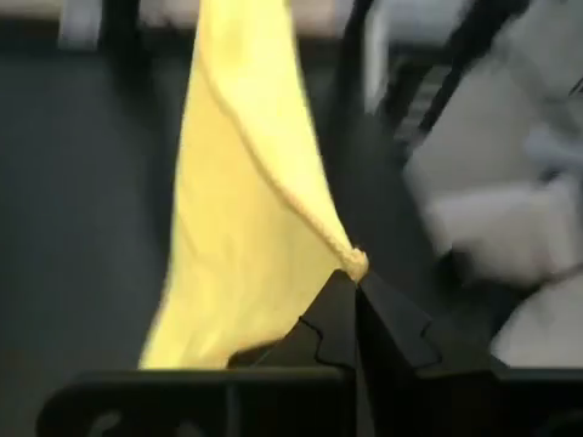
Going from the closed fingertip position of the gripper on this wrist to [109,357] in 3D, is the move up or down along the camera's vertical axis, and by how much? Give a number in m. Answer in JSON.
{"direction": "down", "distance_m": 0.104}

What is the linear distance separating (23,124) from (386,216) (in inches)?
17.87

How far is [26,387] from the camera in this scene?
0.336m

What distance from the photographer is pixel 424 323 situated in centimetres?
7.2

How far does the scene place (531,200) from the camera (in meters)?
0.867

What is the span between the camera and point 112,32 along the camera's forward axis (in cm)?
59.5

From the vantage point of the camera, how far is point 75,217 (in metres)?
0.431

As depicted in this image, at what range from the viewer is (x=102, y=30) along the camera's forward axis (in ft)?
1.943

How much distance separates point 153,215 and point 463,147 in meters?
1.722

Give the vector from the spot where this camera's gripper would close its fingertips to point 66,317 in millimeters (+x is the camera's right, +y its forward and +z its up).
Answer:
(-224, 263, -71)

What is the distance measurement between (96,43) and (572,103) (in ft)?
8.324

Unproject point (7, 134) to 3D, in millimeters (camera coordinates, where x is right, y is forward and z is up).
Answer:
(-328, 477, 98)

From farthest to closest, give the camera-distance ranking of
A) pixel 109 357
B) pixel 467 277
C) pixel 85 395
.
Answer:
1. pixel 467 277
2. pixel 109 357
3. pixel 85 395

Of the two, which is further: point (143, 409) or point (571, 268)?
point (571, 268)

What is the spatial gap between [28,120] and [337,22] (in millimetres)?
518

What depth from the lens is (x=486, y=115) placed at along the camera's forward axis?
1985mm

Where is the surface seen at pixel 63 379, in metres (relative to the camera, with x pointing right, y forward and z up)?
(-0.193, 0.343, -0.137)

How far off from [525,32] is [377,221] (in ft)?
9.376

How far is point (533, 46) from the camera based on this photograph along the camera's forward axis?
8.091ft

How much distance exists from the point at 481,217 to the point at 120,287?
0.739 metres

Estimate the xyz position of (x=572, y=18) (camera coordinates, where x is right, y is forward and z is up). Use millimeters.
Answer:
(2107, 2786, 1499)

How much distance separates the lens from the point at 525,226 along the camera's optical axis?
2.732ft

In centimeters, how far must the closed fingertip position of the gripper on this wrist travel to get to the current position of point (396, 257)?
36.9

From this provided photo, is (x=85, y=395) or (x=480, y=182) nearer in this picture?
(x=85, y=395)

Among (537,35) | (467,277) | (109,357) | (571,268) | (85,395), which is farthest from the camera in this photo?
(537,35)

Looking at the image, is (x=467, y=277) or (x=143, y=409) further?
(x=467, y=277)

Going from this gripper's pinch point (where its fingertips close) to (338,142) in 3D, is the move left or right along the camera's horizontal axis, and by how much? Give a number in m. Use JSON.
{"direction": "right", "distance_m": 0.049}
